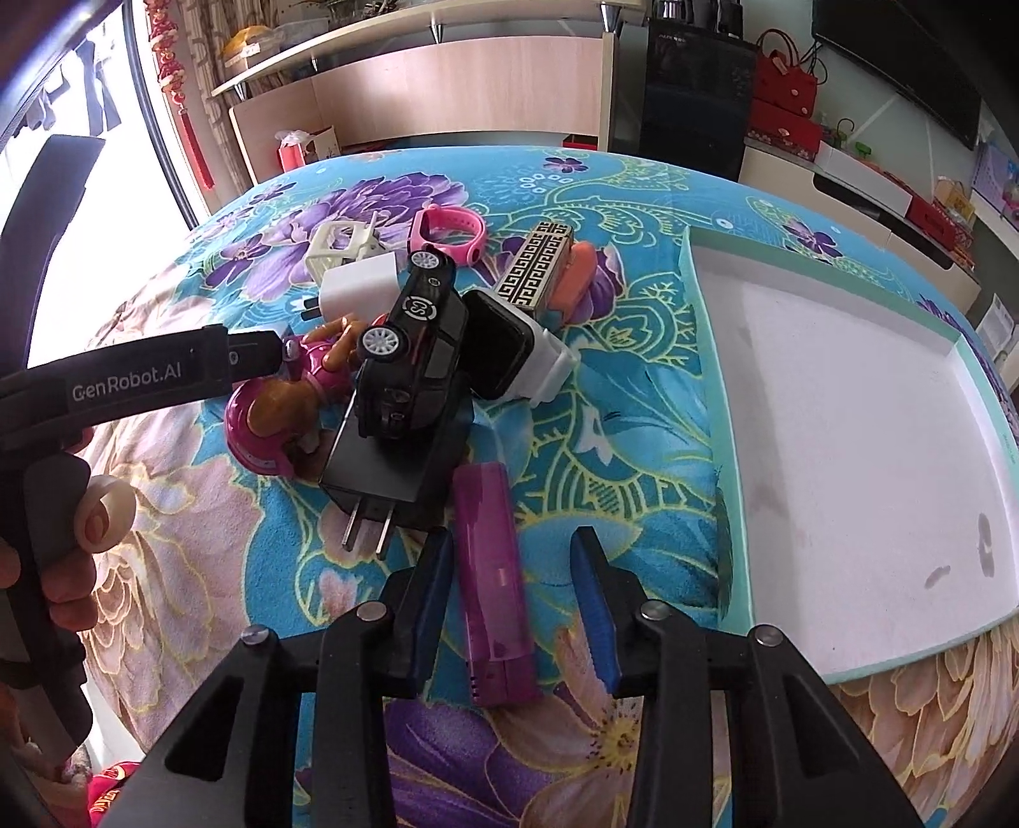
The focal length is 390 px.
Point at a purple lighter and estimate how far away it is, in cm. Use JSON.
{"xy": [500, 645], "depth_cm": 10.0}
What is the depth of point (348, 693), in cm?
5.1
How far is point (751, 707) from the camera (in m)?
0.049
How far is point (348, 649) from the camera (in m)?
0.062
